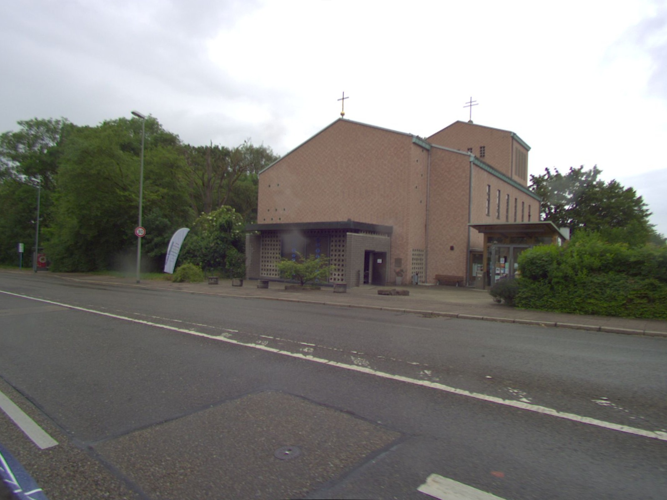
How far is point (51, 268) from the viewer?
4785 centimetres

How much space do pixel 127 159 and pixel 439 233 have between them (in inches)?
1019

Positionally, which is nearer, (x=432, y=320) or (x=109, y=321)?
(x=109, y=321)

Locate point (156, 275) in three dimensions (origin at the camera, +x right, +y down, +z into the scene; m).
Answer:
(-12.94, 1.80, 30.33)

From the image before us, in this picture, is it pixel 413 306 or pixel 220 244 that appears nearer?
pixel 413 306

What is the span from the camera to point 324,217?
32.2m

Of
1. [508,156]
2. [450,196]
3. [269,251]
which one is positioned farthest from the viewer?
[508,156]

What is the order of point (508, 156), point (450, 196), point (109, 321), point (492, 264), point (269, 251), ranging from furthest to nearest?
point (508, 156), point (269, 251), point (450, 196), point (492, 264), point (109, 321)

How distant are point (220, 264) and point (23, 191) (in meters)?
37.8

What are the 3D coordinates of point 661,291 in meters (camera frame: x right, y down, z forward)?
(8.78, 1.08, 11.22)

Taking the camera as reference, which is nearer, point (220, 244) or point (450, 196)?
point (450, 196)

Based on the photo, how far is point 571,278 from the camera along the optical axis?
12778 mm

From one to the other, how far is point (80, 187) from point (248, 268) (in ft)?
49.2

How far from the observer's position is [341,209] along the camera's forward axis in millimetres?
31135

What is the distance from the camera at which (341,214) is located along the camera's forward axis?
31.1 metres

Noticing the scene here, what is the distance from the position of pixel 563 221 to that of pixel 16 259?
252 feet

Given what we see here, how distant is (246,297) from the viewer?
1802 cm

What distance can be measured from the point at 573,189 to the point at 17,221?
80545 millimetres

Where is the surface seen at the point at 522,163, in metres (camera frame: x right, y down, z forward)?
(22.87, -10.09, 50.45)

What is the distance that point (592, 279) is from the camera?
12383 millimetres

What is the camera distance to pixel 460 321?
10.8 m

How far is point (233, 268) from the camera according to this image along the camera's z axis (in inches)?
1218

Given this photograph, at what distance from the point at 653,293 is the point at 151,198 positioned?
107 ft
